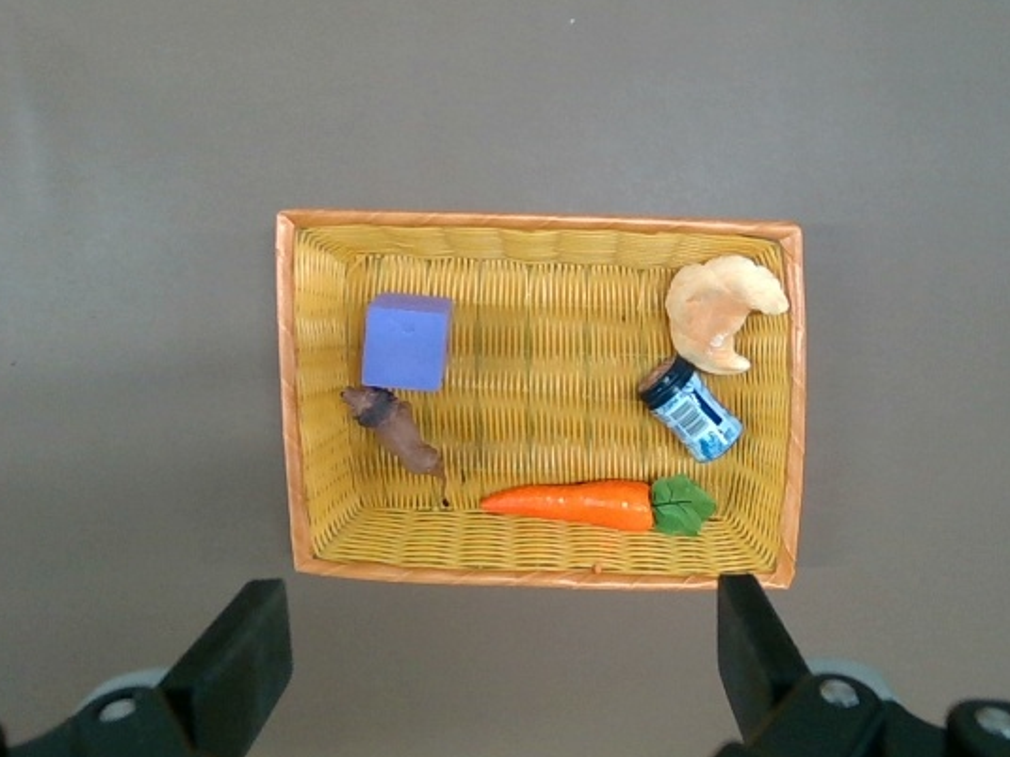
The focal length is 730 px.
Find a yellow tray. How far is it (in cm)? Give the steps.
Pixel: (560, 322)
Edge pixels: (283, 395), (803, 407)
Span in the image = √((803 - 283)² + (407 - 395)²) = 520 px
True span ≈ 39.4 cm
Distance from the camera = focal length · true span / span in the image = 730 · 39.4 / 520 = 55.3 cm
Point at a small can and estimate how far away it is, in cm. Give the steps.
Pixel: (673, 388)
Edge pixels: (655, 369), (728, 448)
Span in the image = √((728 - 655)² + (448 - 369)²) = 108 px
True span ≈ 8.4 cm
Distance from the camera = focal length · true span / span in the image = 730 · 8.4 / 108 = 56.8 cm
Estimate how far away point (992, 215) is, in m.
0.60
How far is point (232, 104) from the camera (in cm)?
59.9
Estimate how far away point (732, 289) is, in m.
0.55
